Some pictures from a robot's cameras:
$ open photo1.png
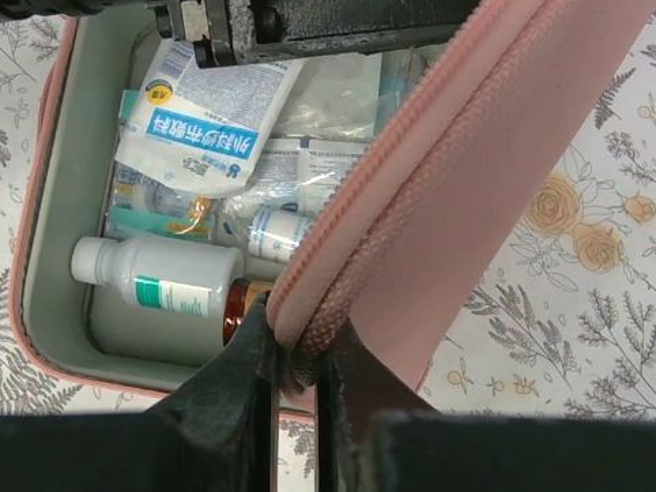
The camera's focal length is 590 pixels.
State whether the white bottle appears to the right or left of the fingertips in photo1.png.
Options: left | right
left

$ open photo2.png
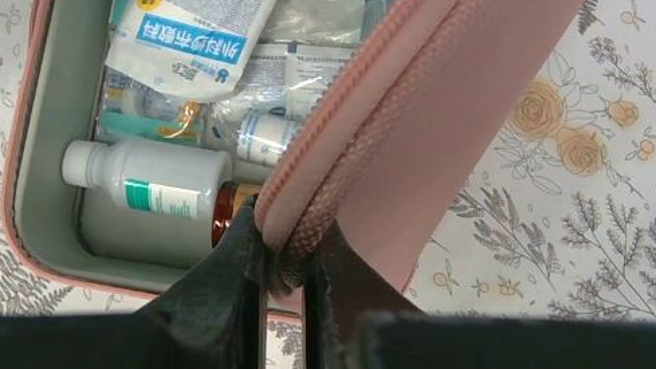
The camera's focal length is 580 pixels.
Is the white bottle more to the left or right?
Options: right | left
left

